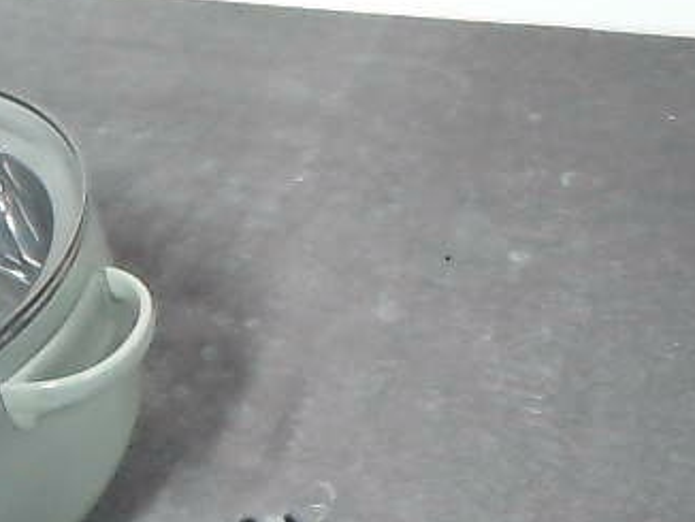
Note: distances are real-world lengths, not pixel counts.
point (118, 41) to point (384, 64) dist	22 centimetres
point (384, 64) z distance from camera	73 centimetres
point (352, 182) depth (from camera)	62 centimetres
